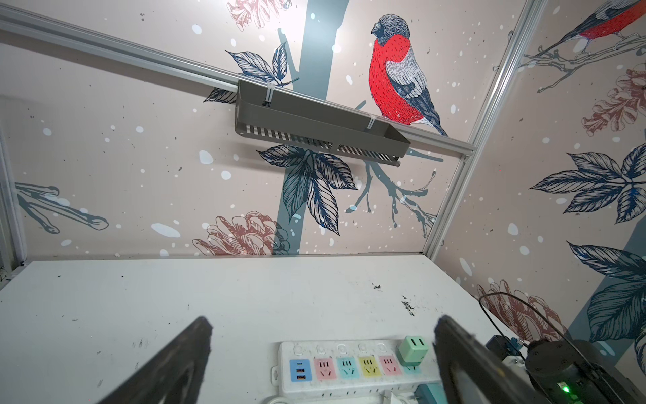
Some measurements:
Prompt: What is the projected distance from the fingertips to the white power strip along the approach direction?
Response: 15.7cm.

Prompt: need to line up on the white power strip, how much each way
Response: 0.3cm right, then 32.3cm down.

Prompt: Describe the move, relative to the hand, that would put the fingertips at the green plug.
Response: 16.8cm right, then 32.0cm down, then 18.5cm forward.

